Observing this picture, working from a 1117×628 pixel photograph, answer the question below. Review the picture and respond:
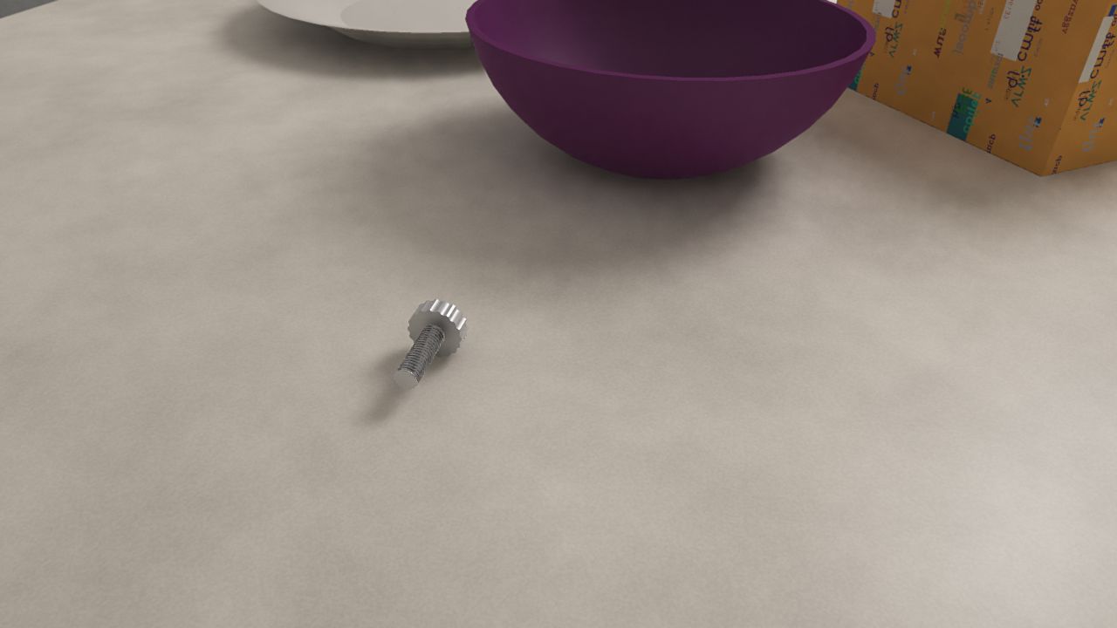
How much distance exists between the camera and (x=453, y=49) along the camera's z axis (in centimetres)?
42.6

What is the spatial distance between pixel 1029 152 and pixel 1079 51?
40 mm

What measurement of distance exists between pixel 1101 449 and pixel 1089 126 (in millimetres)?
172

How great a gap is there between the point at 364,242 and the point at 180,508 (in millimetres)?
111

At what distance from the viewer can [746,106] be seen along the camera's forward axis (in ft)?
0.793

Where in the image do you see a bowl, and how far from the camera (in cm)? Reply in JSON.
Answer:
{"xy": [669, 44], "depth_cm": 35.6}

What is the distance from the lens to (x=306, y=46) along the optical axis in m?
0.425

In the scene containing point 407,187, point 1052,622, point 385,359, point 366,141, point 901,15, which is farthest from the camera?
point 901,15

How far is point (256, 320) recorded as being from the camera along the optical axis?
0.216 metres

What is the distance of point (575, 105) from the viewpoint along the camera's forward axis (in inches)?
9.84

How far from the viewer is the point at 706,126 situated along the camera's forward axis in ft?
0.807

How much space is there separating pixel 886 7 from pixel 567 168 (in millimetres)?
171

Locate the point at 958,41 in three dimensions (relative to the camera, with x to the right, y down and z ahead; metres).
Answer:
(0.162, -0.110, 0.321)

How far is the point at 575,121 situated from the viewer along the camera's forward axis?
25.6 centimetres

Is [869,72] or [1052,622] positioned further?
[869,72]

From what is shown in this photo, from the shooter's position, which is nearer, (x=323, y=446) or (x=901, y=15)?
(x=323, y=446)

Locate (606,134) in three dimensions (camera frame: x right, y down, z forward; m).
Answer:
(0.015, -0.058, 0.256)

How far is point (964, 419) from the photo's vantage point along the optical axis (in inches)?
7.38
